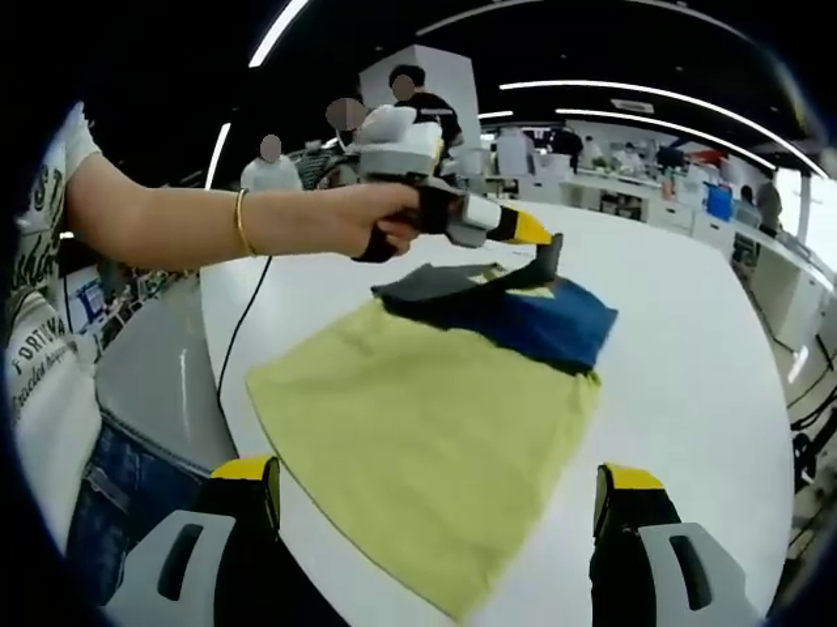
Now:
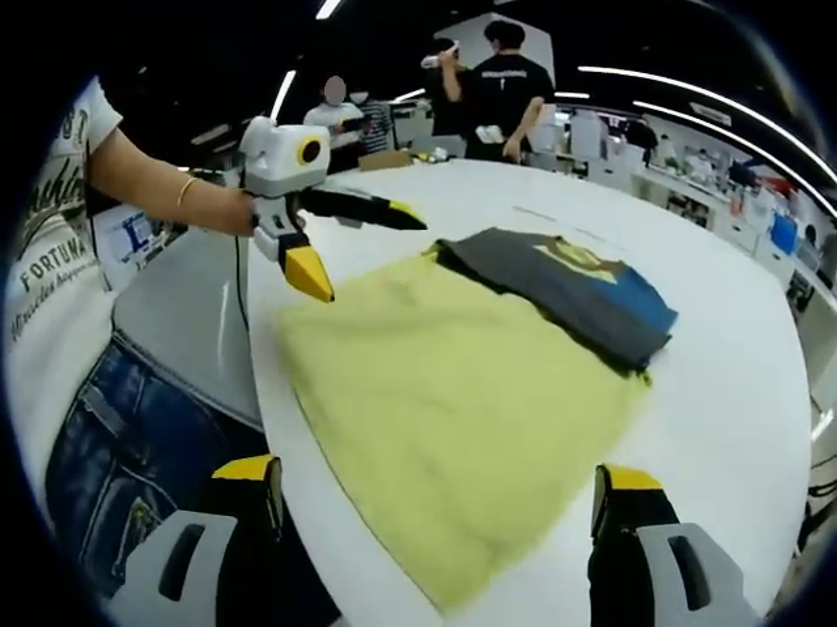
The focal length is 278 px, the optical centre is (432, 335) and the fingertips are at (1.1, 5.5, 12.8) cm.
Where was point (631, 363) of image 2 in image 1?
[578, 368]
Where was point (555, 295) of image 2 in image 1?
[497, 321]
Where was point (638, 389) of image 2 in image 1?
[589, 391]
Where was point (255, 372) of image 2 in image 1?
[232, 434]
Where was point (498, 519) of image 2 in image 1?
[483, 530]
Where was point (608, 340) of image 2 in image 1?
[554, 352]
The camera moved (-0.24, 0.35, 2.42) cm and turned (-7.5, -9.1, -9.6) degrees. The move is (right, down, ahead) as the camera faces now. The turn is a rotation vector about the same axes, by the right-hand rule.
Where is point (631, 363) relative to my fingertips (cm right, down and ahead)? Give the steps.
Same point in image 1: (578, 368)
Lens distortion: too large to triangulate
Depth ~ 20.2 cm
Right of the camera ~ 17.8 cm
Down from the camera ~ 2.5 cm
From the fingertips = (right, down, depth) - fingertips = (17.8, 2.5, 20.2) - (1.1, 5.5, 12.8) = (16.7, -3.0, 7.4) cm
Between the fingers? no
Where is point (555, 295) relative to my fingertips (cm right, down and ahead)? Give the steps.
Same point in image 1: (497, 321)
Lens distortion: small
Corrected for the turn = (497, 321) rotated by (7.5, 9.1, 9.6) degrees = (552, 298)
Shift in x = 552 - 555 = -3 px, too small to triangulate
Depth ~ 28.7 cm
Right of the camera ~ 13.7 cm
Down from the camera ~ -4.5 cm
From the fingertips = (right, down, depth) - fingertips = (13.7, -4.5, 28.7) - (1.1, 5.5, 12.8) = (12.6, -10.0, 15.9) cm
Between the fingers? no
